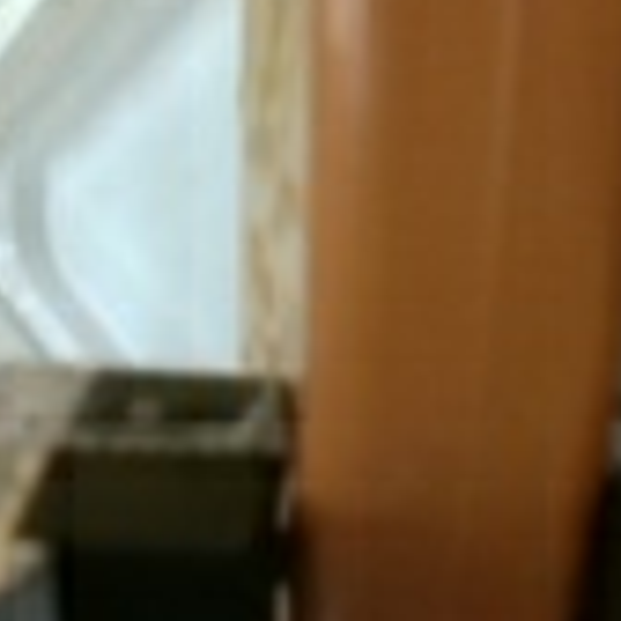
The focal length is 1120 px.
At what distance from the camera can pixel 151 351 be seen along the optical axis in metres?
0.162

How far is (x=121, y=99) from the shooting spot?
0.151 meters

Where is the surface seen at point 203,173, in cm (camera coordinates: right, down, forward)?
(-1.3, -1.7, 14.1)

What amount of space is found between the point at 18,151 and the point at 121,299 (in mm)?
27

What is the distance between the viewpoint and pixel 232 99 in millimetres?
133

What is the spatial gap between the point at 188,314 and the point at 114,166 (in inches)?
0.93

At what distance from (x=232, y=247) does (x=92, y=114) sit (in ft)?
0.105

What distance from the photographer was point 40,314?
17.1cm

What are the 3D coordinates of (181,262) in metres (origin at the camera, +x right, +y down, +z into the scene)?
(-0.017, -0.006, 0.151)

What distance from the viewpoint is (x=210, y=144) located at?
0.454 feet

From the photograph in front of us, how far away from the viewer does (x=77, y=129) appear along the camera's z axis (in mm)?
161

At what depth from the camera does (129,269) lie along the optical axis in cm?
16.1

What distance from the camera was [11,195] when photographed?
0.174m

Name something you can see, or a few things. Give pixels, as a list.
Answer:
- toast (469, 203)
